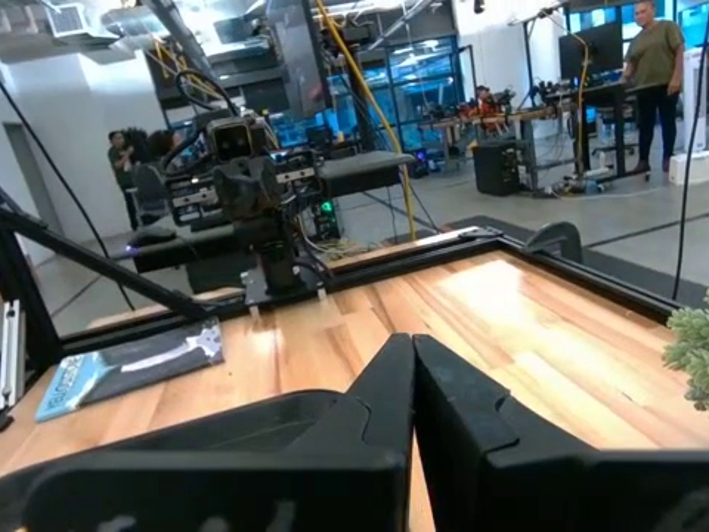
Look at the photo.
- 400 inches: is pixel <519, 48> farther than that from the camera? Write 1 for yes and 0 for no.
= 0
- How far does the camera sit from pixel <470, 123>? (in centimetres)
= 523.3
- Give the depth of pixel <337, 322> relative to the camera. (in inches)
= 25.4
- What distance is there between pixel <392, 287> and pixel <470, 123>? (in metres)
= 4.934
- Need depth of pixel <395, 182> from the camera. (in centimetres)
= 120.6
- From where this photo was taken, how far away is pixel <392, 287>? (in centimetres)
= 72.9
